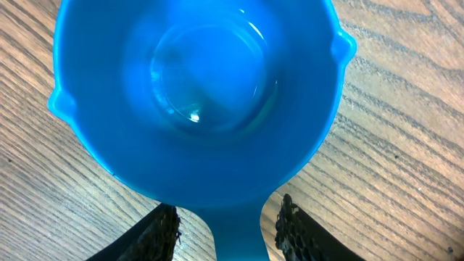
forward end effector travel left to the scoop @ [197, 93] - 42 mm
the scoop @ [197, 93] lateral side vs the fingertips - left
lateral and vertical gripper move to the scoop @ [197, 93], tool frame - 16 mm left, then 37 mm up
